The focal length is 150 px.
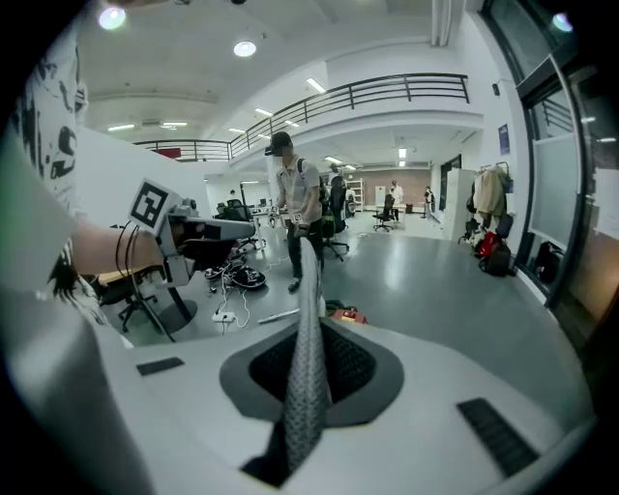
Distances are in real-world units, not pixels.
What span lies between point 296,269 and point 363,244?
1.66 m

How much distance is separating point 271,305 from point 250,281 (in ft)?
1.49

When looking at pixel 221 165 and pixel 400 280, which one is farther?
pixel 221 165

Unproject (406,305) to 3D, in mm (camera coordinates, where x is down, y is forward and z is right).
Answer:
(588, 1209, 875)

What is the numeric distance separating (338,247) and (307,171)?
1.88 m

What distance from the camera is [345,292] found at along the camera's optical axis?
149.9cm

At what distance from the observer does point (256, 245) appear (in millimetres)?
3369

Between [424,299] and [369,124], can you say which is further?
[369,124]

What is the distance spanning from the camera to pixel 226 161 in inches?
204.24

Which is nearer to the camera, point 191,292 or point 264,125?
point 191,292

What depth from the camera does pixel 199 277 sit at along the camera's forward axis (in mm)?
1967

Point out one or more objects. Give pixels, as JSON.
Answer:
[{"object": "bag", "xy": [309, 328]}]

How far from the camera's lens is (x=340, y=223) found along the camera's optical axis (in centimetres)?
226.7

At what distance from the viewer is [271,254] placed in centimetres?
271.4

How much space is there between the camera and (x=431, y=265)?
1.80 m

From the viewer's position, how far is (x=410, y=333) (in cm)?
92.5

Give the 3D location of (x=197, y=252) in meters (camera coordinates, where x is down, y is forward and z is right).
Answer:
(0.012, 0.180, -0.176)

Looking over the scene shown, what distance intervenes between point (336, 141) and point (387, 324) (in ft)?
14.22
